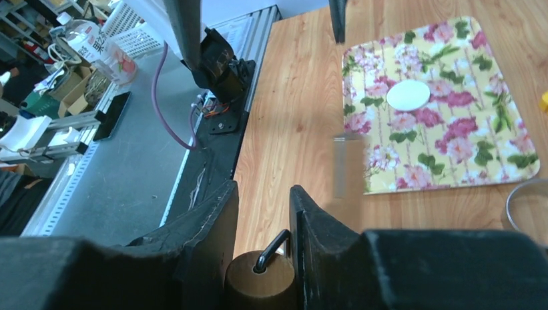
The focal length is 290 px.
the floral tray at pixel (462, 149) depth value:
36.5 cm.
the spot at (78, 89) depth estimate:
279.9 cm.
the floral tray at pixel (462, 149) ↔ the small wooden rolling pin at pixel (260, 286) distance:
36.8 cm.
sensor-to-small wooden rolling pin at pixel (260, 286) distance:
9.8 cm.
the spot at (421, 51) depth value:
47.3 cm.
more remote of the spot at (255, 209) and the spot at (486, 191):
The spot at (255, 209).
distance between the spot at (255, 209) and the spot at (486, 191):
30.9 cm.
